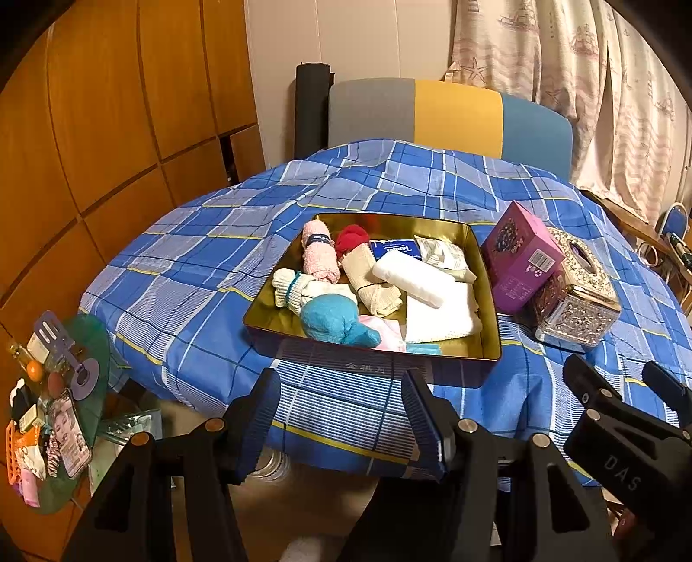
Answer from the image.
In camera coordinates, the golden tray at [260, 318] has a depth of 31.5 cm.
In camera coordinates, the surface at [184, 372] has a depth of 30.3 cm.
In camera coordinates, the surface at [316, 317] has a depth of 25.2 cm.
In camera coordinates, the surface at [469, 280] has a depth of 34.7 cm.
In camera coordinates, the surface at [410, 270] has a depth of 31.9 cm.
In camera coordinates, the surface at [296, 224] has a depth of 52.8 cm.
